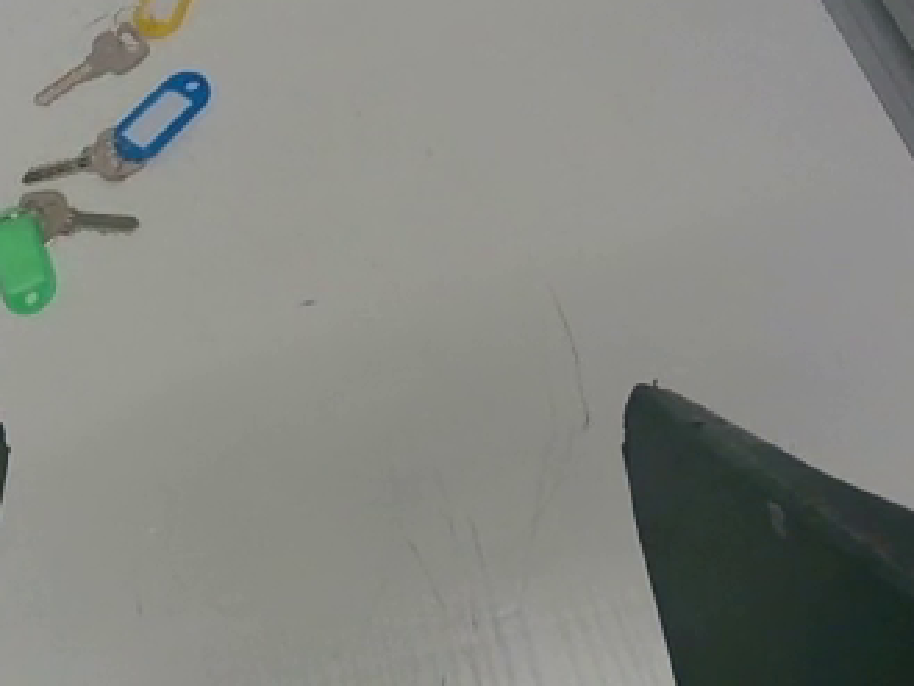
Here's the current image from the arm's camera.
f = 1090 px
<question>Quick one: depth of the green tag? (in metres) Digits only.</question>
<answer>0.428</answer>
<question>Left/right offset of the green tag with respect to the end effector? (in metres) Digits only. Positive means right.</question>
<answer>-0.118</answer>
